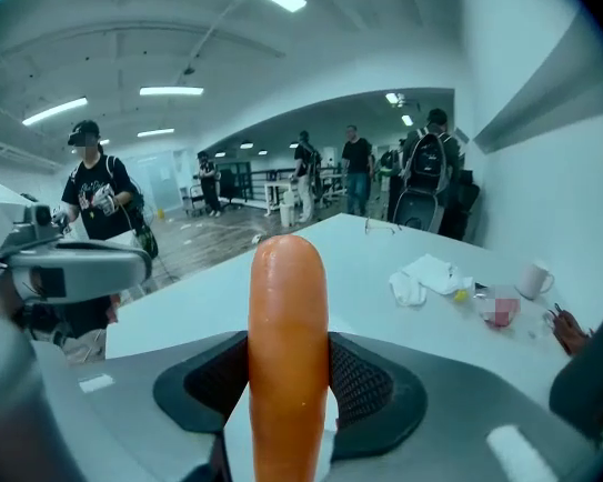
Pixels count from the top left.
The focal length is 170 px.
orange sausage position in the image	(288, 371)
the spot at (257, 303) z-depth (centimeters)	8.7
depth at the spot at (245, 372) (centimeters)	7.7
